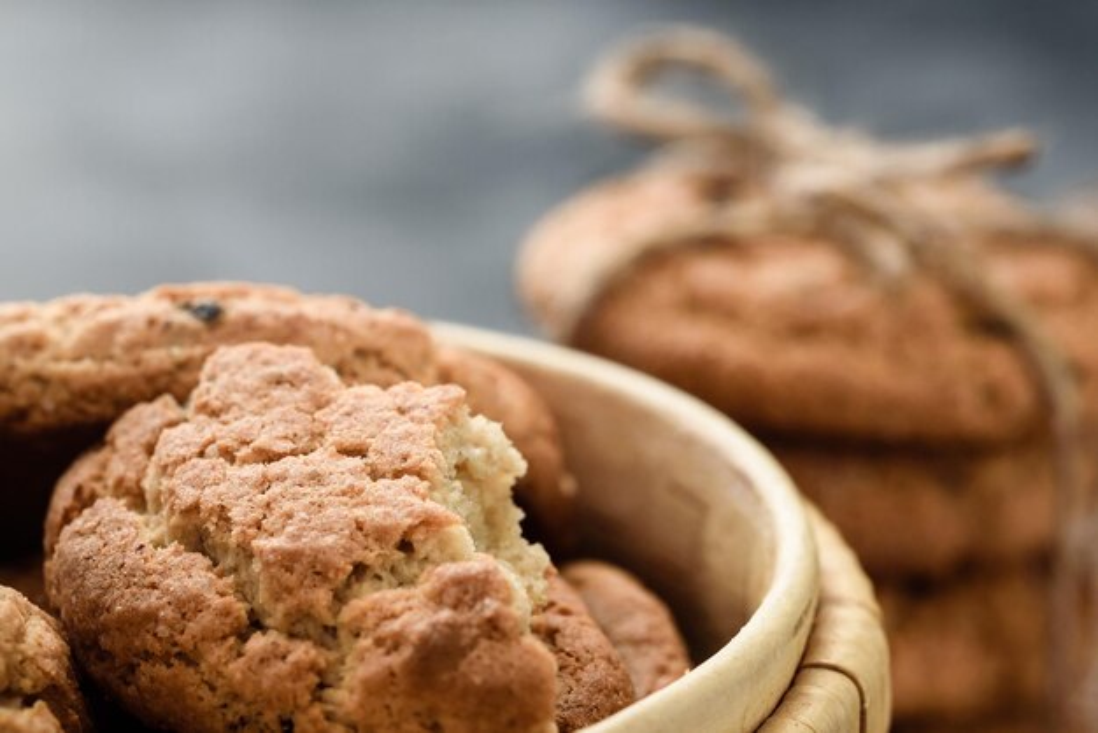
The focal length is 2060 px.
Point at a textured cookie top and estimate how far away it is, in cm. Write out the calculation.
Location: (632, 623)
Edges: (584, 560), (676, 679)
Size in pixels = √((676 − 584)² + (679 − 560)²) = 150 px
Actual size ≈ 1.9 cm
Distance from the camera = focal length × actual size / size in pixels = 2060 × 1.9 / 150 = 26.1 cm
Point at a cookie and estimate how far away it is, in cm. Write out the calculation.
Location: (932, 502)
Edges: (795, 481), (1055, 516)
Size in pixels = √((1055 − 795)² + (516 − 481)²) = 262 px
Actual size ≈ 4.3 cm
Distance from the camera = focal length × actual size / size in pixels = 2060 × 4.3 / 262 = 33.8 cm
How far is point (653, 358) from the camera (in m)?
0.344
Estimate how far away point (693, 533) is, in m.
0.277
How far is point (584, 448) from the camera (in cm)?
29.3
